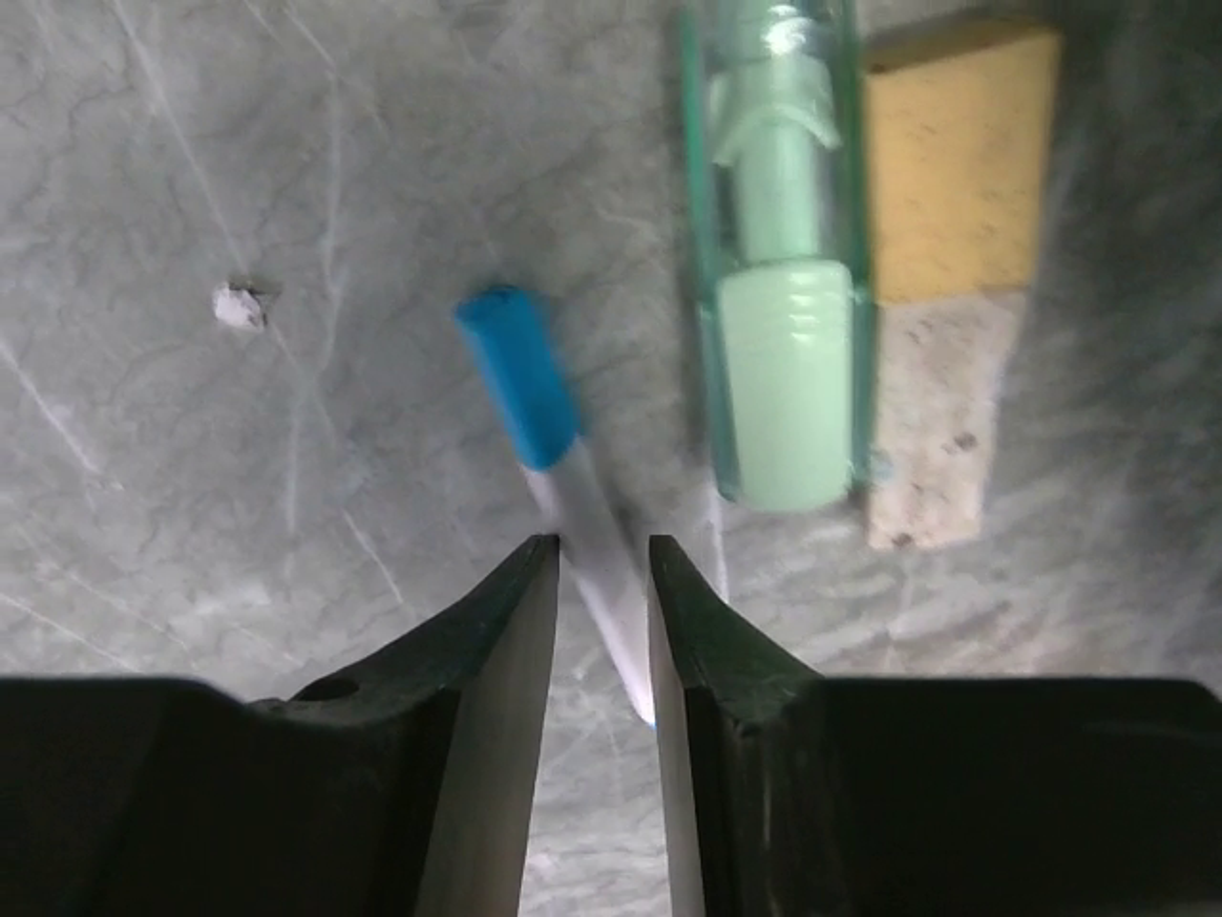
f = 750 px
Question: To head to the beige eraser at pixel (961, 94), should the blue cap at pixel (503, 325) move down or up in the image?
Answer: up

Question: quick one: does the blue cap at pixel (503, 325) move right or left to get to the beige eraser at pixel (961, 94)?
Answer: right

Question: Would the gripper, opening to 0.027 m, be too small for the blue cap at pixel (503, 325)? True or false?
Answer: false

